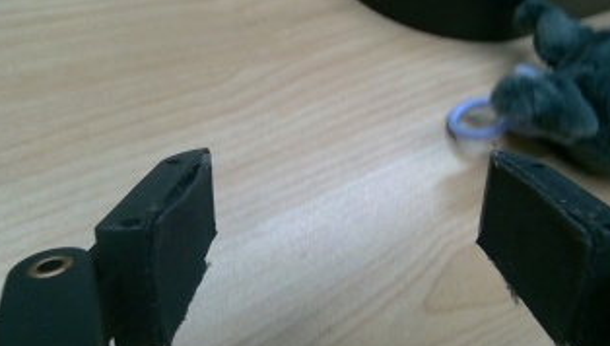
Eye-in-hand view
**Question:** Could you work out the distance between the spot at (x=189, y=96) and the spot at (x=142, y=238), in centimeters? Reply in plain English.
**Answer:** As the crow flies, the spot at (x=189, y=96) to the spot at (x=142, y=238) is 12.7 centimeters.

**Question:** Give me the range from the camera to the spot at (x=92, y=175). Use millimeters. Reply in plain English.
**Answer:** The depth of the spot at (x=92, y=175) is 155 millimeters.

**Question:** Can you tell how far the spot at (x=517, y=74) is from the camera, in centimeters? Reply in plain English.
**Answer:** The spot at (x=517, y=74) is at a depth of 15.6 centimeters.

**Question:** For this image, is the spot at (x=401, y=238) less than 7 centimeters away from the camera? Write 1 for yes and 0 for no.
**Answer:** 0

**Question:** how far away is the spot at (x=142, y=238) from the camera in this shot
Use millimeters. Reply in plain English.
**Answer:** The distance between the lens and the spot at (x=142, y=238) is 68 millimeters.

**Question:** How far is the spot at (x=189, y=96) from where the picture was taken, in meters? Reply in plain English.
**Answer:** The range from the camera to the spot at (x=189, y=96) is 0.184 meters.

